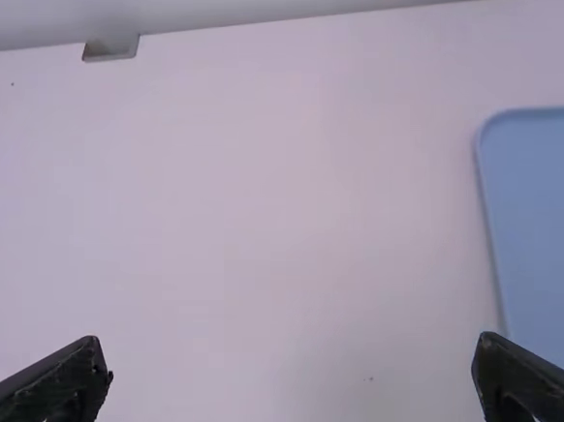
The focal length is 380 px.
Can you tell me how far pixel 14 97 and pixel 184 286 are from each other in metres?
0.30

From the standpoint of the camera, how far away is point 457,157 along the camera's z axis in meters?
0.31

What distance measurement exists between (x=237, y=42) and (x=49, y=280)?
11.49 inches

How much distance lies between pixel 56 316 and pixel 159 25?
32.9 cm

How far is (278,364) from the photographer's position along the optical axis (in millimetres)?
273

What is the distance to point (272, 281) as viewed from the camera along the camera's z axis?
0.30m

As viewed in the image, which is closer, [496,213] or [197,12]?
[496,213]

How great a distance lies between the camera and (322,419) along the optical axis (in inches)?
10.03

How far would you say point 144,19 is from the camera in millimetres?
434

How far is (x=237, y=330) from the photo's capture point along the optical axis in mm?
286

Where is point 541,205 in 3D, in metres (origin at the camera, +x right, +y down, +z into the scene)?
(0.197, -0.004, 0.284)

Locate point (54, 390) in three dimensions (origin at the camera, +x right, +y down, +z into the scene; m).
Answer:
(-0.046, 0.036, 0.076)

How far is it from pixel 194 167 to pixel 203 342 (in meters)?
0.15

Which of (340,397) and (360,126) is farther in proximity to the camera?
(360,126)

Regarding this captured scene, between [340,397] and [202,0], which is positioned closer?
[340,397]

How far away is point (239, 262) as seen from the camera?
0.31m

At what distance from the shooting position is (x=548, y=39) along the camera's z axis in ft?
1.13

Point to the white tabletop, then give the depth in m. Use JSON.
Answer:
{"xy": [296, 253], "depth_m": 0.303}
